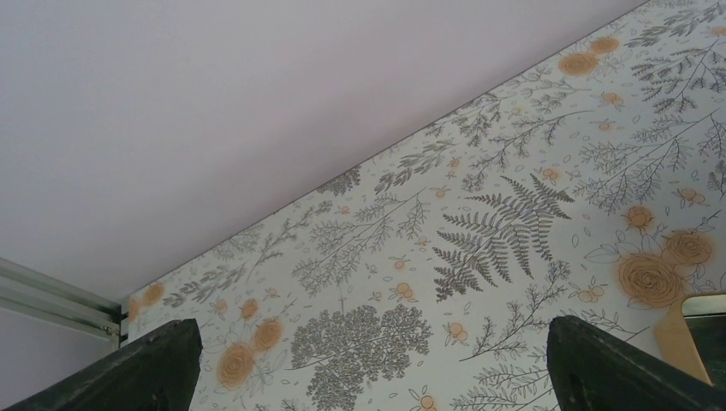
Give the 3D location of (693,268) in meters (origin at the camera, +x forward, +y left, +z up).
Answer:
(0.278, -0.249, -0.048)

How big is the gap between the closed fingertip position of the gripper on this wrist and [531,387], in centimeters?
23.4

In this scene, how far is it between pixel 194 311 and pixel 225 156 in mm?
173

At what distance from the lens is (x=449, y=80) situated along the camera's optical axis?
0.433 metres

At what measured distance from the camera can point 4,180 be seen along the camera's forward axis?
0.322 meters

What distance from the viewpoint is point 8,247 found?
367 mm

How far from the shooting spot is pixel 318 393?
1.033 ft

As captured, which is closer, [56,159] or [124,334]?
[56,159]

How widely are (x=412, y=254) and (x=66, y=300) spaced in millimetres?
391

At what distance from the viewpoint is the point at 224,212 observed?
44.0 cm

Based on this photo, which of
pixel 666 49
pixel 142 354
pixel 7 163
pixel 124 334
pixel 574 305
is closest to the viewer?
pixel 142 354

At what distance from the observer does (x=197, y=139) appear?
0.368 metres

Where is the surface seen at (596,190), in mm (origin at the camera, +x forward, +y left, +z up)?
(336, -212, 13)

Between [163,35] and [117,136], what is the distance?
106mm

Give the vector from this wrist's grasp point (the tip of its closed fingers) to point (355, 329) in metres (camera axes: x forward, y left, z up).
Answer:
(0.241, 0.010, -0.079)

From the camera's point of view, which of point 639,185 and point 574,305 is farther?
point 639,185

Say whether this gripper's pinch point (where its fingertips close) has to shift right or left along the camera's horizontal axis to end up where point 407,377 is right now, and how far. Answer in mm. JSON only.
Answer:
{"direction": "right", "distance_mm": 33}

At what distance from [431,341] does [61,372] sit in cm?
38.3

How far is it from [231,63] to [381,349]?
0.287 metres

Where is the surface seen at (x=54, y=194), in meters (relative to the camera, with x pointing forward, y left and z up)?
(0.349, 0.296, 0.009)

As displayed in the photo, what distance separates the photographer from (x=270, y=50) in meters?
0.338

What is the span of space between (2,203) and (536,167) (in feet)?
1.657

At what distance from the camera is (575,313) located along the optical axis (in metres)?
0.286

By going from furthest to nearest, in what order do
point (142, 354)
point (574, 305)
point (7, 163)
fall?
point (7, 163), point (574, 305), point (142, 354)

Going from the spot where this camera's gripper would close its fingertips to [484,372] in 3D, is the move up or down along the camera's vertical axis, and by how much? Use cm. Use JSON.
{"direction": "down", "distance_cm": 9.5}

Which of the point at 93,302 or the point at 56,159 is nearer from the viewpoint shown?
the point at 56,159

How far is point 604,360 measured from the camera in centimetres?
7.1
